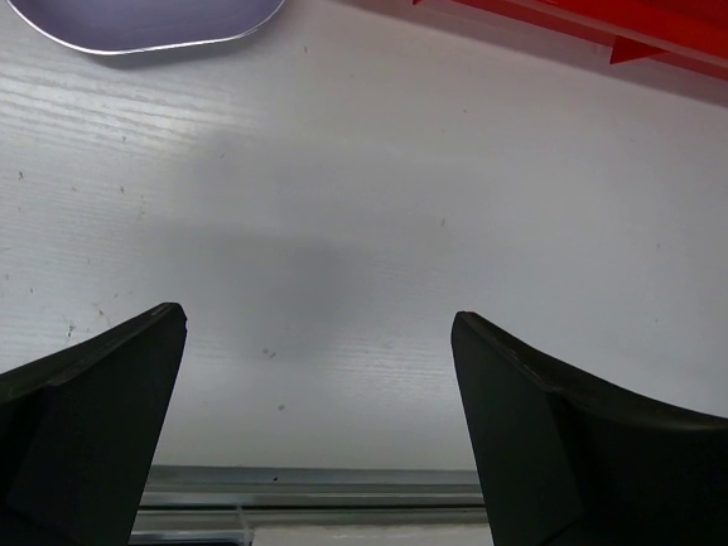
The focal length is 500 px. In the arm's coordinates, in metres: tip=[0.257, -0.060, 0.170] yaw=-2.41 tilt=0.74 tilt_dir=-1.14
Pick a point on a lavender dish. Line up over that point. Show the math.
Lavender dish: at (99, 4)
Where the gripper would land: (257, 242)
Gap right in the image: about -0.080 m
Gap up in the image: about 0.128 m
Image right, in the arm's axes = (cos(yaw), sin(yaw)) = (cos(-2.41), sin(-2.41)) = (-0.744, -0.668)
Image up, in the arm's axes = (-sin(yaw), cos(yaw)) = (0.668, -0.744)
Move = gap right * image right + gap up * image up = -0.080 * (-0.744, -0.668) + 0.128 * (0.668, -0.744) = (0.145, -0.042) m
Target = tip + move = (0.257, -0.060) + (0.145, -0.042) = (0.402, -0.102) m
Distance to move = sqrt(0.145^2 + (-0.042)^2) = 0.151 m
Already lined up (within 0.02 m)? 0.151 >= 0.02, so no
